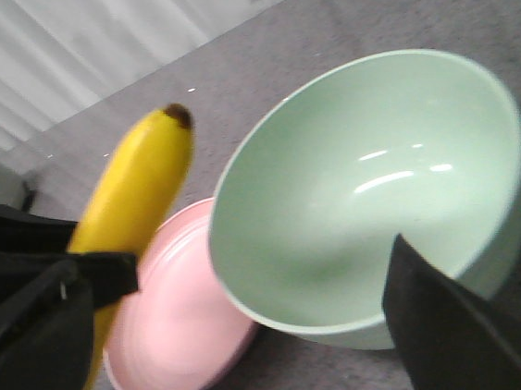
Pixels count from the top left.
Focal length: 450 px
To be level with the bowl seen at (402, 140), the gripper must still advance 22.5 cm.
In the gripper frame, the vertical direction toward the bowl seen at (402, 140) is down.
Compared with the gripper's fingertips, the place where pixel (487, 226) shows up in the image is higher.
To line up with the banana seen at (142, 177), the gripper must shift left.
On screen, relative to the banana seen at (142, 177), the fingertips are lower.
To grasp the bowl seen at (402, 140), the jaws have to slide right.
